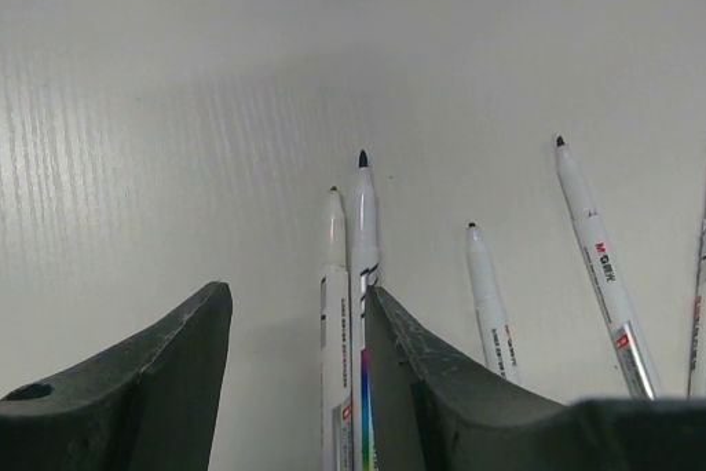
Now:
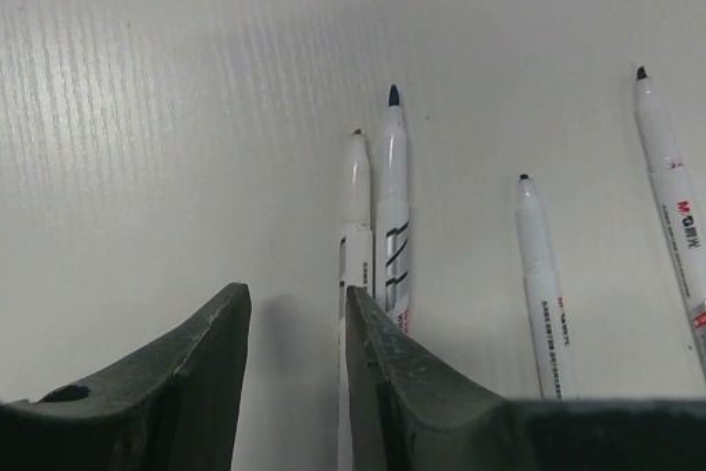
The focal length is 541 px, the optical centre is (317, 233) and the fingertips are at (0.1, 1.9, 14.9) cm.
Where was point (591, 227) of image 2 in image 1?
[528, 267]
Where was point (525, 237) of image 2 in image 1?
[475, 275]
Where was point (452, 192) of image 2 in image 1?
[413, 238]
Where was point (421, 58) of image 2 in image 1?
[384, 128]
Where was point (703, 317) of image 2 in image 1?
[623, 339]
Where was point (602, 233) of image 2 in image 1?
[537, 271]
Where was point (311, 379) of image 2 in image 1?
[290, 403]
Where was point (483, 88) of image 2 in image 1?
[435, 153]
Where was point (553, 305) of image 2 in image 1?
[501, 331]
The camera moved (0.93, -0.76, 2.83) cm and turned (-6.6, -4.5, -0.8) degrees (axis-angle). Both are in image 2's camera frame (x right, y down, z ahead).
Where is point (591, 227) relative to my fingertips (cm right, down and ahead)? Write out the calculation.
In image 1: (528, 267)
Lens distortion: small
Corrected for the turn = (528, 267) rotated by (6.6, 4.5, 0.8) degrees = (578, 208)
Disparity in y = 208 - 227 = -19 px
Pixels from centre = 208 - 233 = -25 px
Depth = (focal length × move down - pixels from centre × move ahead) / disparity = (541 × (-0.76) - (-25) × 2.83) / (-19) = (-411.16 - (-70.75)) / (-19) = -340.41 / (-19) = 17.9 cm
Right of the camera = (x - centre x) × depth / focal length = (591 - 317) × 17.9 / 541 = 9.1 cm
Down from the camera = (y - centre y) × depth / focal length = (227 - 233) × 17.9 / 541 = -0.2 cm
From the fingertips = (right, down, depth) - fingertips = (9.1, -0.2, 17.9) - (0.1, 1.9, 14.9) = (9.0, -2.1, 3.0) cm
Between the fingers? no
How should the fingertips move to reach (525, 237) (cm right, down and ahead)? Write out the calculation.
In image 1: (475, 275)
Lens distortion: small
Corrected for the turn = (475, 275) rotated by (6.6, 4.5, 0.8) degrees = (522, 215)
Disparity in y = 215 - 237 = -22 px
Pixels from centre = 215 - 233 = -18 px
Depth = (focal length × move down - pixels from centre × move ahead) / disparity = (541 × (-0.76) - (-18) × 2.83) / (-22) = (-411.16 - (-50.94)) / (-22) = -360.22 / (-22) = 16.4 cm
Right of the camera = (x - centre x) × depth / focal length = (525 - 317) × 16.4 / 541 = 6.3 cm
Down from the camera = (y - centre y) × depth / focal length = (237 - 233) × 16.4 / 541 = 0.1 cm
From the fingertips = (right, down, depth) - fingertips = (6.3, 0.1, 16.4) - (0.1, 1.9, 14.9) = (6.2, -1.8, 1.5) cm
Between the fingers? no
